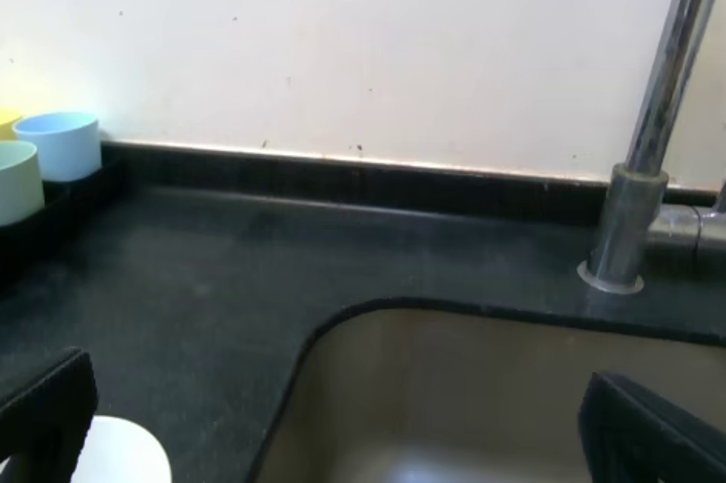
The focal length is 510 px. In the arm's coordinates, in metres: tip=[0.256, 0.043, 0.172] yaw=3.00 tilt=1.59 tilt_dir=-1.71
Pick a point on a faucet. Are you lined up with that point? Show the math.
Faucet: pixel (642, 222)
Going straight down, the gripper lands: below the image
Error right in the image: about 0.214 m
Error up in the image: about 0.252 m
Image right, in the arm's axes = (cos(yaw), sin(yaw)) = (cos(3.00), sin(3.00)) = (-0.990, 0.141)
Image up, in the arm's axes = (-sin(yaw), cos(yaw)) = (-0.141, -0.990)
Move = error right * image right + error up * image up = 0.214 * (-0.990, 0.141) + 0.252 * (-0.141, -0.990) = (-0.247, -0.219) m
Target = tip + move = (0.256, 0.043) + (-0.247, -0.219) = (0.009, -0.176) m
Distance to move = sqrt((-0.247)^2 + (-0.219)^2) = 0.330 m
Lined up (within 0.02 m)? 0.330 >= 0.02, so no
